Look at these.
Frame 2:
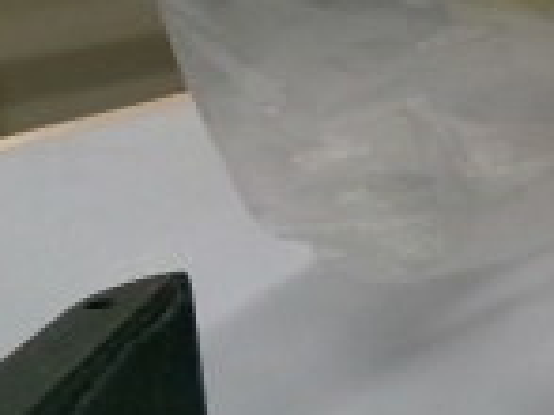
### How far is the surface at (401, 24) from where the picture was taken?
19.4 cm.

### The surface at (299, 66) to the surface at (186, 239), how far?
16.4 cm.

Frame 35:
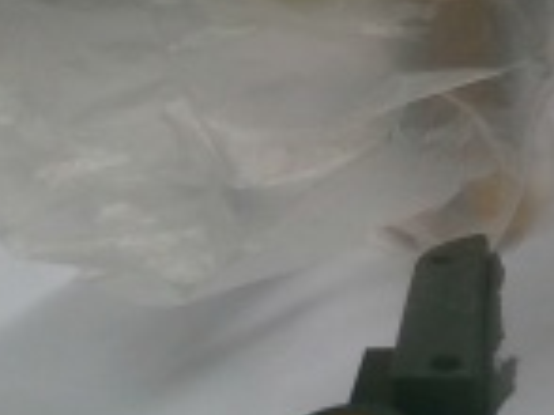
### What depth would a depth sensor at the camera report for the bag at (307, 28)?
19.0 cm.

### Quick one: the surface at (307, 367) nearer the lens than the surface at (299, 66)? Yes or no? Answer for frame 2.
No.

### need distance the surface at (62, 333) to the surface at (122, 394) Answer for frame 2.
0.9 cm.

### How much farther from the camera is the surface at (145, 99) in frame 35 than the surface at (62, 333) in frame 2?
11.4 cm.

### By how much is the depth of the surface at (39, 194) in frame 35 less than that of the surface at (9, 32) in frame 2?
133.9 cm.

